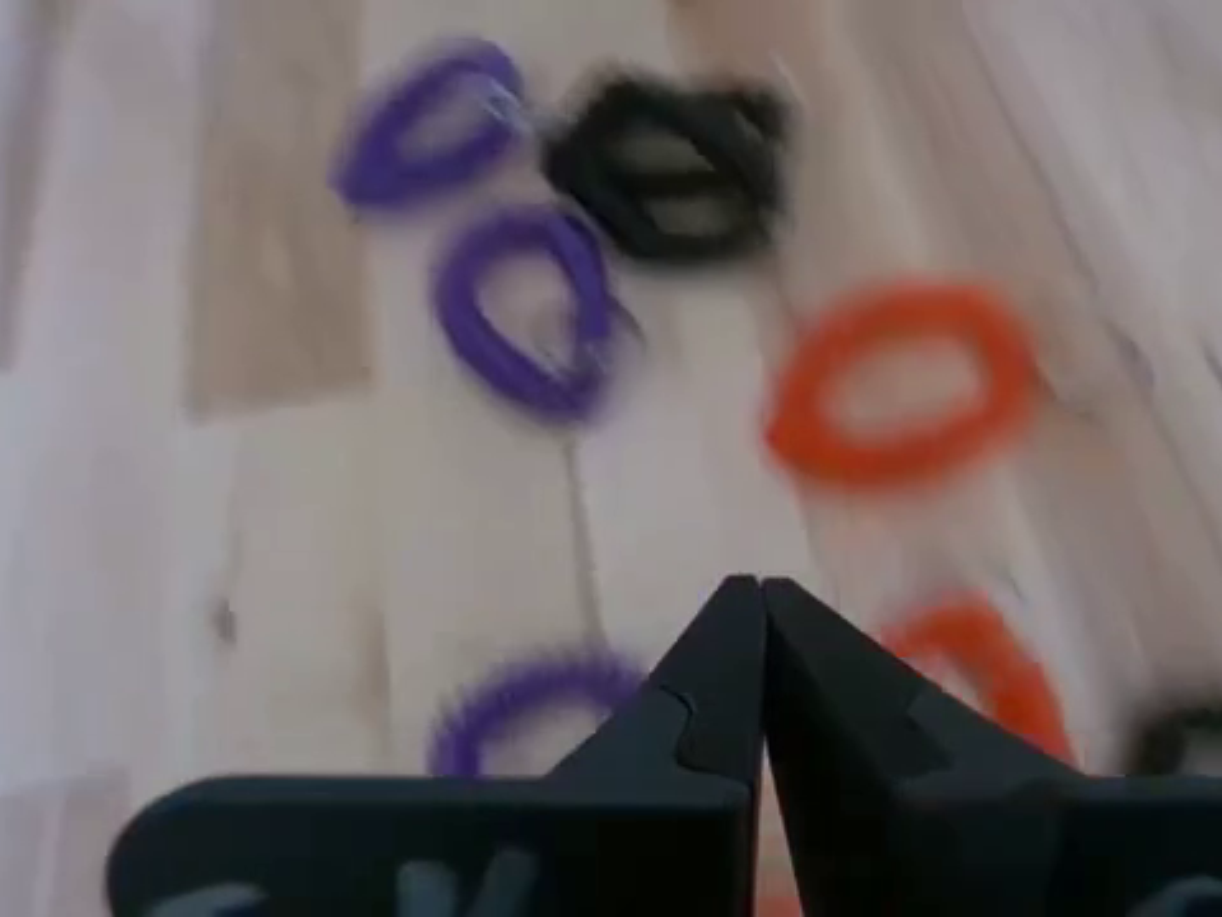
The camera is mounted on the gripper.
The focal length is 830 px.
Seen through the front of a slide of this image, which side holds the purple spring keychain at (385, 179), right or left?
Left
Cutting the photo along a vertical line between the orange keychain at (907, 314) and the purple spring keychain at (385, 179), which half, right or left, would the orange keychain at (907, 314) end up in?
Right
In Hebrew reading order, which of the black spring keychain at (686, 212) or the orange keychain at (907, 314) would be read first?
The orange keychain
